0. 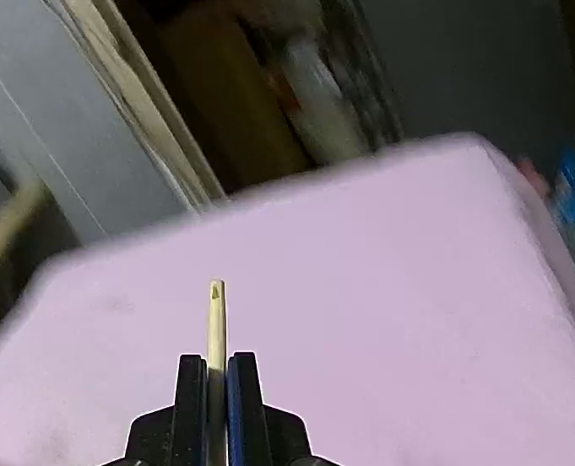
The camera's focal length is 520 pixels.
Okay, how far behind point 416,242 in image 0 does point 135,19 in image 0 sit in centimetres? 40 centimeters
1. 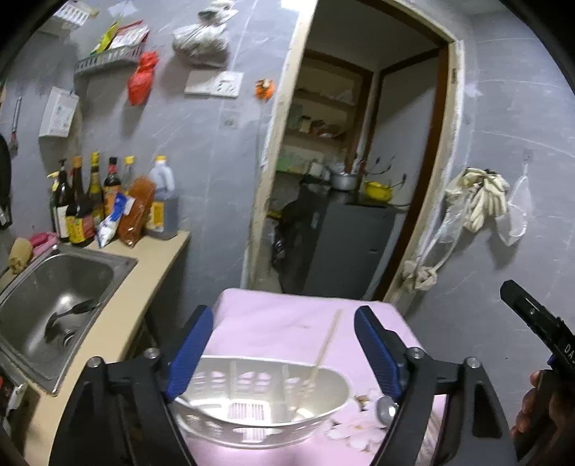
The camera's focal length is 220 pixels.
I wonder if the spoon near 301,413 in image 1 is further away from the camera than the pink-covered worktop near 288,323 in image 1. no
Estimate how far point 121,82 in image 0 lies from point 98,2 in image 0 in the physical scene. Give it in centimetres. 13 centimeters
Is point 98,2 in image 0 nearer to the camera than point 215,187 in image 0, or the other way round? point 98,2 in image 0
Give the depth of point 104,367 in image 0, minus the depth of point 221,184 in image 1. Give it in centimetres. -31 centimeters
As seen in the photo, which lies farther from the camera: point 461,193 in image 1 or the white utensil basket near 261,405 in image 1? point 461,193 in image 1
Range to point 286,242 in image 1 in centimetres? 177 centimeters
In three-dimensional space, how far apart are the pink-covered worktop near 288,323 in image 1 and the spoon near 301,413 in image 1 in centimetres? 20 centimeters
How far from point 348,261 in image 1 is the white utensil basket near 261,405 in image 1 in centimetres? 114 centimeters
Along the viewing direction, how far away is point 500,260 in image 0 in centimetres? 30 centimeters
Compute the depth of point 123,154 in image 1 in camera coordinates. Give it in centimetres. 55 centimeters
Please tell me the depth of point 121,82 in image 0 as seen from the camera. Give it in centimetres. 71 centimeters
